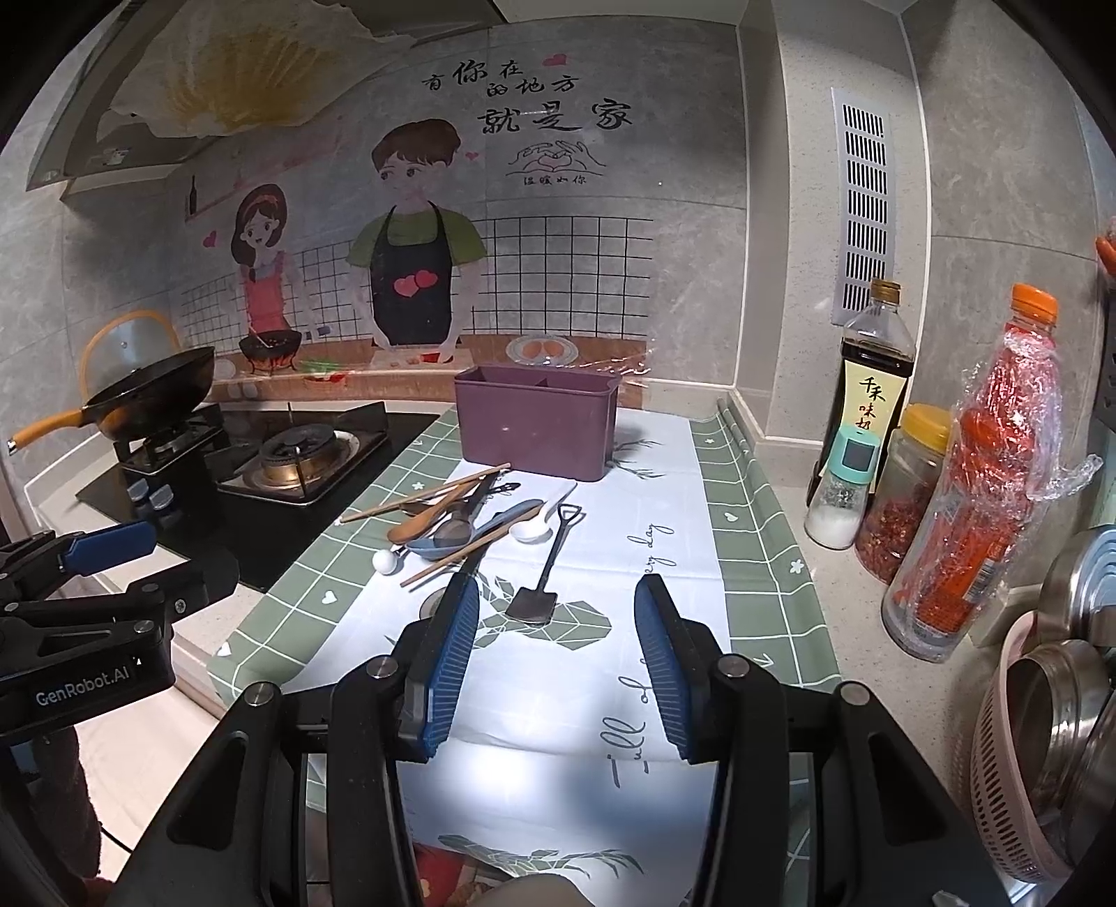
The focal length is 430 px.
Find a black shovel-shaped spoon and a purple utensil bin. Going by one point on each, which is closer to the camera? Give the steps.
Black shovel-shaped spoon: pixel (532, 605), depth ≈ 32.2 cm
Purple utensil bin: pixel (540, 420), depth ≈ 47.0 cm
Comparison: 32.2 < 47.0
Closer to the camera: black shovel-shaped spoon
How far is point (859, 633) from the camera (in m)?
0.27
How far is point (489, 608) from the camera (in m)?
0.32
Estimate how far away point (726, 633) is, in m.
0.29
